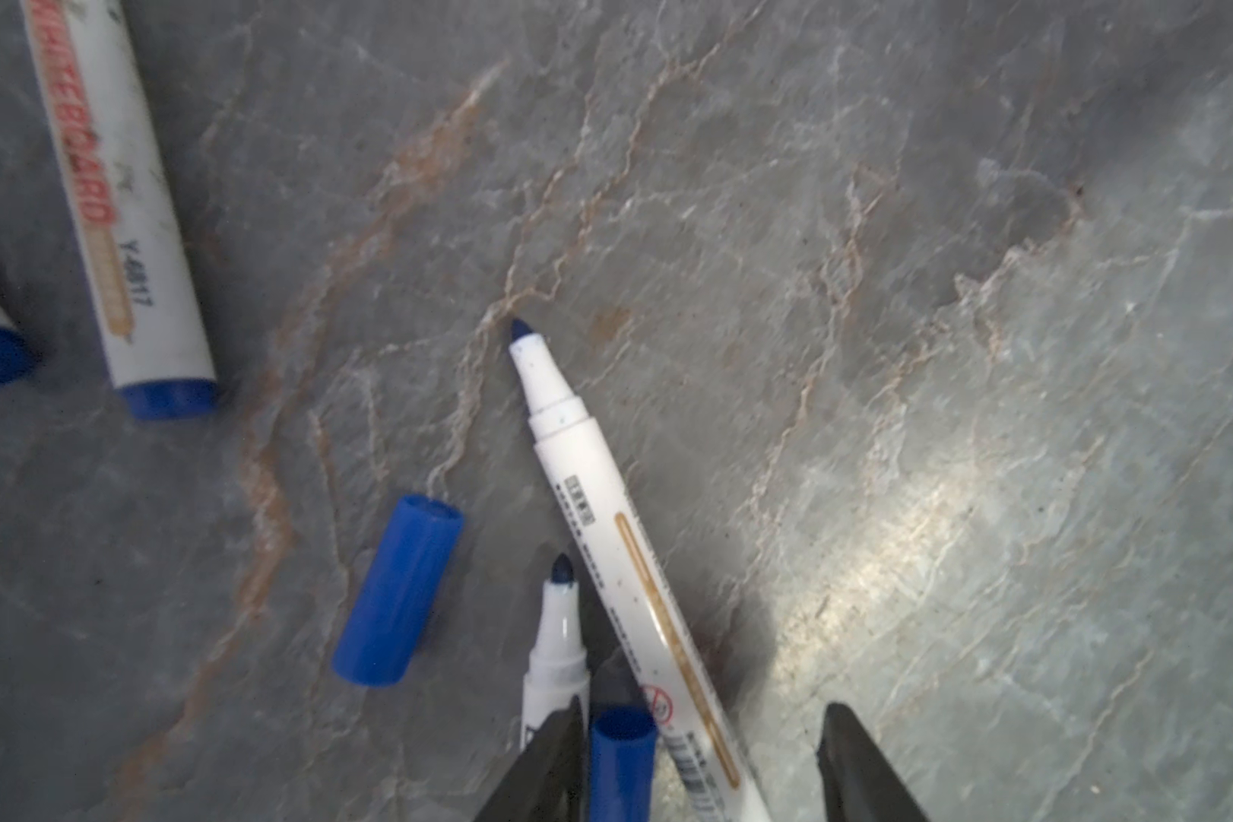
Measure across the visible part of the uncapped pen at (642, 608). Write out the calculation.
Actual size ≈ 1.4 cm
Edge pixels: (610, 623), (674, 595)
Size in pixels = √((674 - 610)² + (623 - 595)²) = 70 px
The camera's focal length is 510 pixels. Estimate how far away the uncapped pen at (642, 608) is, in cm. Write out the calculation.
Distance = focal length × actual size / size in pixels = 510 × 1.4 / 70 = 10.2 cm
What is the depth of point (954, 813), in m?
0.125
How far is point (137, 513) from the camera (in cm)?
10.8
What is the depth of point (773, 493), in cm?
11.8
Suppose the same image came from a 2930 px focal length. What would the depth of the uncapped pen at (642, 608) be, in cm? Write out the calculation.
Distance = focal length × actual size / size in pixels = 2930 × 1.4 / 70 = 58.6 cm
